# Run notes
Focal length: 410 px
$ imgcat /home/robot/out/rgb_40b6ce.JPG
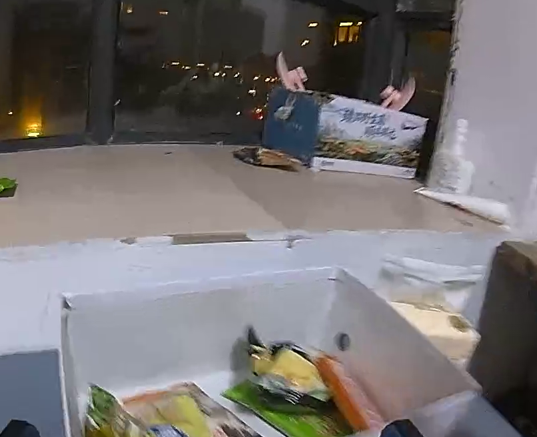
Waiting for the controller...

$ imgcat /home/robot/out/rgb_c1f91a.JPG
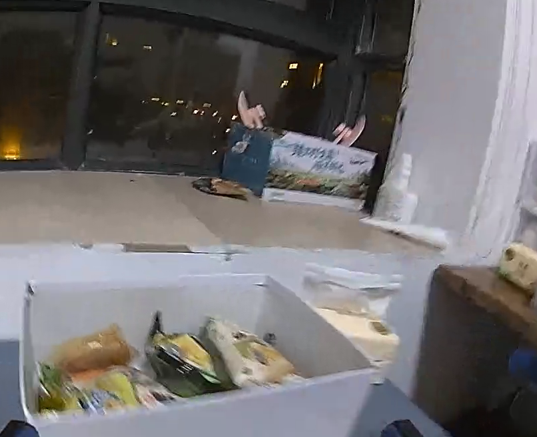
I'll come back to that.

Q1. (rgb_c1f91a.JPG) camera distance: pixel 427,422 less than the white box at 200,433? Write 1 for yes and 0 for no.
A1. 0

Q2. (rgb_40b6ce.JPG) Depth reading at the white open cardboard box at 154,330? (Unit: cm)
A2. Roughly 34.4 cm.

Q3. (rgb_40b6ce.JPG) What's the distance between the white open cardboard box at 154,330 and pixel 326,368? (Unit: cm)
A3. approx 16.1 cm

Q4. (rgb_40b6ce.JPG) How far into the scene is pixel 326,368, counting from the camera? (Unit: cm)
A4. It's roughly 35.5 cm from the lens.

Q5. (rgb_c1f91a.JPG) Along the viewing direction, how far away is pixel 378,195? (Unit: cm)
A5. 99.2 cm from the camera.

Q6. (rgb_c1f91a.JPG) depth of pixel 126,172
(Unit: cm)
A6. It's about 94.4 cm away.

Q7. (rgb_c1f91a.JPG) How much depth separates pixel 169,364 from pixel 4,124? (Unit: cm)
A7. It's 46.3 cm deeper.

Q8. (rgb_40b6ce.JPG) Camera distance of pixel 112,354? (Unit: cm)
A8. Approximately 33.2 cm.

